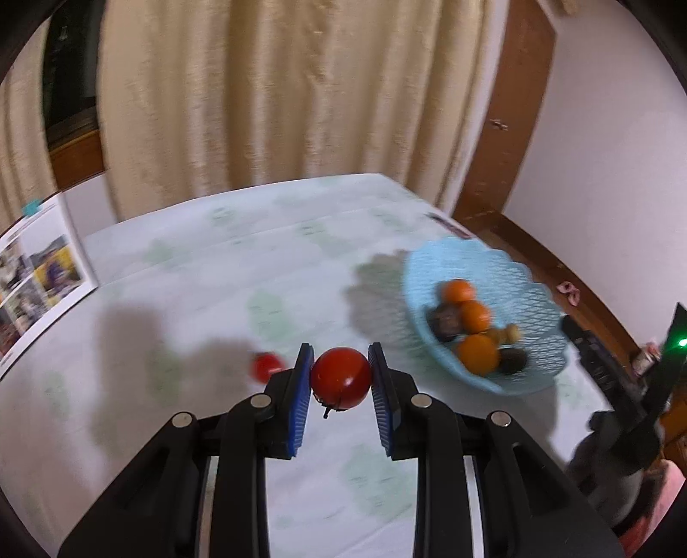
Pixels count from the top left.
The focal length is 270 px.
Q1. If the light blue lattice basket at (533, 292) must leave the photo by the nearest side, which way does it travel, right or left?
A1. Right

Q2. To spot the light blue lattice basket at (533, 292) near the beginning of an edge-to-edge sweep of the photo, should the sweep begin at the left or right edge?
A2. Right

